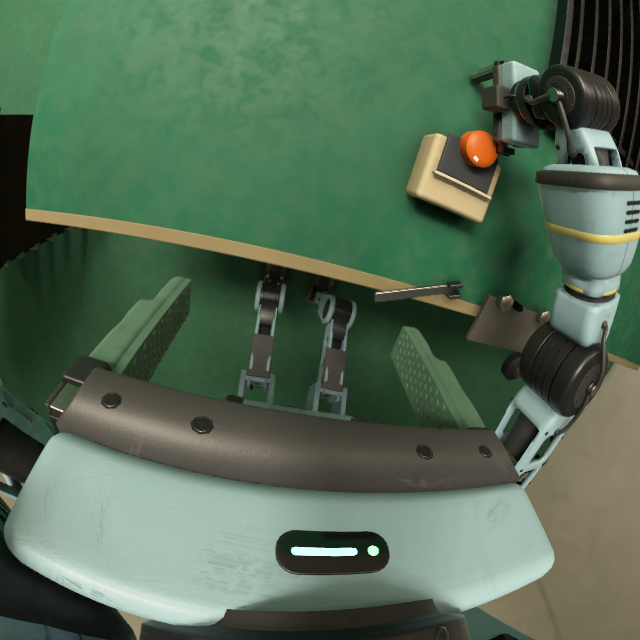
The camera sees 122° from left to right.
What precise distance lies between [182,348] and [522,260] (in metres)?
1.570

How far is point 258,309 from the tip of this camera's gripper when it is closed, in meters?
0.784

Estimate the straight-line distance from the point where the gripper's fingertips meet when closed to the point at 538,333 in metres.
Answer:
0.314

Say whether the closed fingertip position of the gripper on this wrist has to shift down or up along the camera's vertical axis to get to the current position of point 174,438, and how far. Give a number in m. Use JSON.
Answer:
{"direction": "down", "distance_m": 0.023}

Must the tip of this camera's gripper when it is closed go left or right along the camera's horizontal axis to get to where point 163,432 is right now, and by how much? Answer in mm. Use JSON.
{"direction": "left", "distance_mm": 19}

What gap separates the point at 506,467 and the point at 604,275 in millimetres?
280

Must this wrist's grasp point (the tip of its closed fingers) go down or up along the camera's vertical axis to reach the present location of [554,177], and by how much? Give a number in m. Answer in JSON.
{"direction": "up", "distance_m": 0.136}

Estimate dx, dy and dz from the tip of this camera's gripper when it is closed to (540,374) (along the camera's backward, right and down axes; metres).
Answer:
(-0.129, 0.268, 0.064)

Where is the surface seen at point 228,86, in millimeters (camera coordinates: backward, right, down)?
(-324, -130, -331)

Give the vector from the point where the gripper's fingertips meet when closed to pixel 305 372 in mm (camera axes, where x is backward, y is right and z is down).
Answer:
(-1497, -69, 290)

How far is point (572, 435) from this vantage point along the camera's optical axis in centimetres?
222.6

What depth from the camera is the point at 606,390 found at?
6.428 feet

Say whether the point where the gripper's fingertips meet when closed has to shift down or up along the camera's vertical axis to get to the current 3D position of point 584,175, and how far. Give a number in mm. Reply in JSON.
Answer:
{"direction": "up", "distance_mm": 125}

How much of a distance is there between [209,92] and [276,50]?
0.113m

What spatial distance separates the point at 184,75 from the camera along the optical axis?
306 mm

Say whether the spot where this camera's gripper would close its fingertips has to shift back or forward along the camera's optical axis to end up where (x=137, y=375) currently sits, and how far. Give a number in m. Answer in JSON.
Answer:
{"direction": "back", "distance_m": 0.067}

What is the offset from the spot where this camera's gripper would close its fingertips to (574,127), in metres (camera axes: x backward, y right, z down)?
(-0.016, 0.250, -0.180)

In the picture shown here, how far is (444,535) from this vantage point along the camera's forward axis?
0.144ft

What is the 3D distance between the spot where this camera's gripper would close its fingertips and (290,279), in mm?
1247

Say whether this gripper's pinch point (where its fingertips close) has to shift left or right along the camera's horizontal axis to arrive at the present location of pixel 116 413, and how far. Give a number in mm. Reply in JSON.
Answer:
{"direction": "left", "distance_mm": 29}
